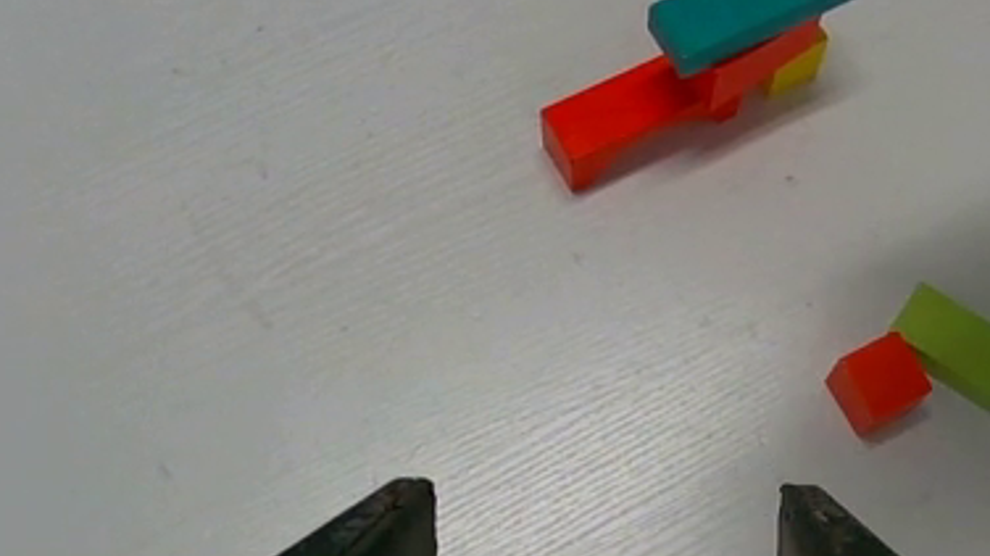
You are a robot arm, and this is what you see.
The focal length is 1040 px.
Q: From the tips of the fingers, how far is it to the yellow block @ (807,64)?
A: 0.306 m.
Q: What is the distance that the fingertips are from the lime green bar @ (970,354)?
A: 0.261 m.
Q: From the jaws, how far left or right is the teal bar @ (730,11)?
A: Right 0.036 m.
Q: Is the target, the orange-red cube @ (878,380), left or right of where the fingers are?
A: Right.
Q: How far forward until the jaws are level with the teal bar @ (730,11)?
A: 0.248 m.
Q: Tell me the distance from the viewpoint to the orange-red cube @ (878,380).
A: 0.359 m.
